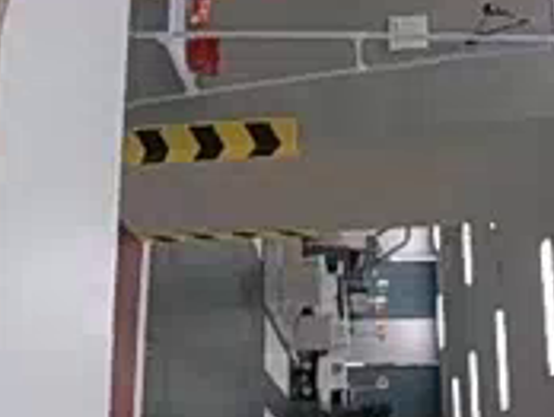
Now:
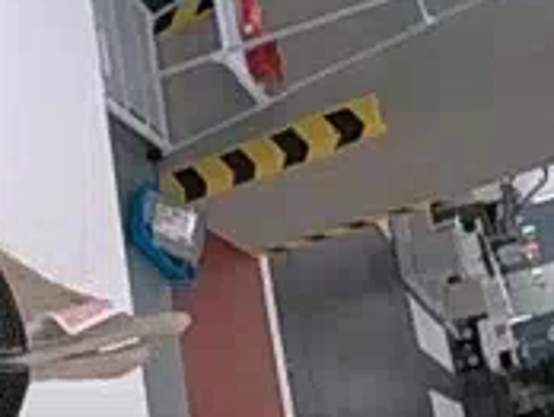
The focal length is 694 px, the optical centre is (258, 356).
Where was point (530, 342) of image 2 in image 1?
[359, 386]
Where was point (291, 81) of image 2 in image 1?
[223, 81]
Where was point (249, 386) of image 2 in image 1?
hidden
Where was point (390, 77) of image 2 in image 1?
[314, 107]
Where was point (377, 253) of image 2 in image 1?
[248, 269]
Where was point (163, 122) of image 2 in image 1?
hidden
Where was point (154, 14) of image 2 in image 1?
out of view
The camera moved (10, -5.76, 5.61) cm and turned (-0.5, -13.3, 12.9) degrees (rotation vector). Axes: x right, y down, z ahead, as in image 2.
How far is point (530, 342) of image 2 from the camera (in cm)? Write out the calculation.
In image 1: (359, 386)
Lens distortion: small
Without the rotation = (359, 386) rotated by (0.5, 13.3, -12.9) degrees = (535, 338)
Shift in x = 535 - 530 = 5 px, too small to triangulate
Depth ≈ 1200.1 cm
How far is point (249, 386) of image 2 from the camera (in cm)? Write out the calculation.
In image 1: hidden, so can't triangulate
Depth ≈ 282.2 cm
